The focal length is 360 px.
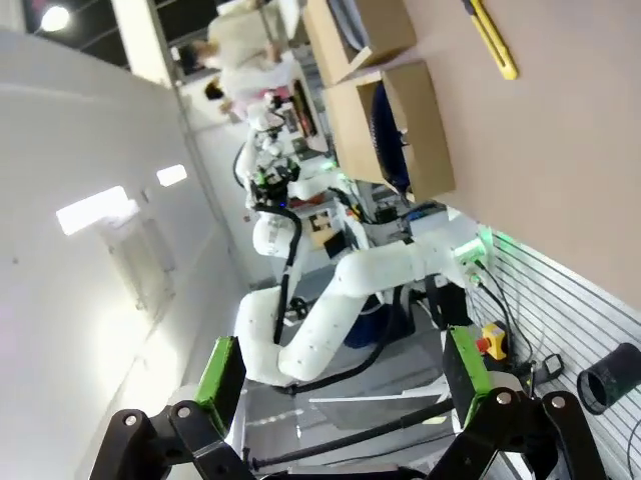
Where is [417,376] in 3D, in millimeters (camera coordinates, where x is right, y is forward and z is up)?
(1024, 3621, -1369)

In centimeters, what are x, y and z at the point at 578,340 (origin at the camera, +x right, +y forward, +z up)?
(50.0, 56.8, -18.1)

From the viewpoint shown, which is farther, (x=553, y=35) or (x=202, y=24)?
(x=202, y=24)

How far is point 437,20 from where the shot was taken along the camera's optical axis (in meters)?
0.45

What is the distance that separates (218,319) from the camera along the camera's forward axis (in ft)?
13.29

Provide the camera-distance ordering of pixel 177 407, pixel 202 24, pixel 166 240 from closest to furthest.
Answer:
pixel 177 407, pixel 166 240, pixel 202 24

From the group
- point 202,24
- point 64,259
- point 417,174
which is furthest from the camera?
point 202,24

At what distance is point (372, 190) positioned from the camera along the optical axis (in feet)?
7.99

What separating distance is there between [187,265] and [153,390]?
1.72 m

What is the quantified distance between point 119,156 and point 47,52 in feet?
3.92

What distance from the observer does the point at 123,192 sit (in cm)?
276.8

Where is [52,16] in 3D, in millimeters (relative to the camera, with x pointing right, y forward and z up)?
(-3153, 2806, 2723)

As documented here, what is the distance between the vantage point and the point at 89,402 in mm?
1540

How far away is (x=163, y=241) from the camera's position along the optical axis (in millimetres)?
3205

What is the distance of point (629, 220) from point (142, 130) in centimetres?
421.3

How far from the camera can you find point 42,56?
183.7 centimetres

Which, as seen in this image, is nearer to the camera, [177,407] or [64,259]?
[177,407]

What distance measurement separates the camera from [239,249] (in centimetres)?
592.7

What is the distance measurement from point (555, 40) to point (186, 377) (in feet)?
10.10

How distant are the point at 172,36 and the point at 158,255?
4.18 meters

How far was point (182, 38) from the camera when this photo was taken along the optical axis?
503.4cm

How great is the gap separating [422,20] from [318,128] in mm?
1781

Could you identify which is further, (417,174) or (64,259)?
(64,259)
